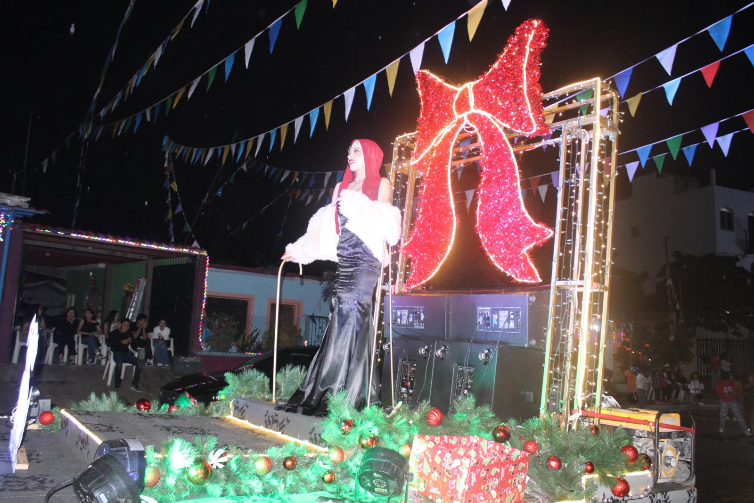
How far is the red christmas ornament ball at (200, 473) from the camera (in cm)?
272.7
